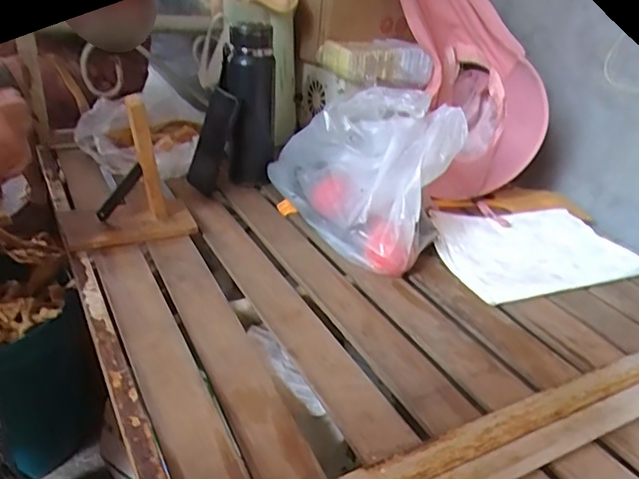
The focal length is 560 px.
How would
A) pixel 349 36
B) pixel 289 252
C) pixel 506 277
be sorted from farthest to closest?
pixel 349 36
pixel 289 252
pixel 506 277

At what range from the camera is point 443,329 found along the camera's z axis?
0.669 m

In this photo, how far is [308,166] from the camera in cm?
87.0

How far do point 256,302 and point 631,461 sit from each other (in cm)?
43.6

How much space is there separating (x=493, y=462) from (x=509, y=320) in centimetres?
23.3

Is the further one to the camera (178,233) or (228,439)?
(178,233)

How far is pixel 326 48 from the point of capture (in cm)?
107.5

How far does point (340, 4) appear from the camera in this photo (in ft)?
3.643

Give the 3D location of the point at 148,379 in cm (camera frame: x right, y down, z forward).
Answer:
(-17.1, 14.0, 55.7)

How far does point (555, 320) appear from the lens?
69.3cm

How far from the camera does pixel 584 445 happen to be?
0.522 metres

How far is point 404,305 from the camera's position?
708 millimetres

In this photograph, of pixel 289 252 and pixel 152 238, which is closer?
pixel 152 238

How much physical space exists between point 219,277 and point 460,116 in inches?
19.21

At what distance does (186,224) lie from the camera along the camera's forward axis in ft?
2.668

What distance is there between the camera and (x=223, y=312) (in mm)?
670

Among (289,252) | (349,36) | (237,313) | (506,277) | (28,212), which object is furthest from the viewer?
(28,212)

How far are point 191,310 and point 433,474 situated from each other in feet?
1.088

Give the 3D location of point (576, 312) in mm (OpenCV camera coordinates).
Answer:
(333, 95, 721)

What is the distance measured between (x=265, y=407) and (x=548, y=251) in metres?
0.516

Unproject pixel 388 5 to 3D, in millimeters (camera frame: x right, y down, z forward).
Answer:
(141, -477, 1136)

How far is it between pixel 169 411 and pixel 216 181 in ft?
1.786

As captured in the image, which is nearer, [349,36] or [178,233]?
[178,233]
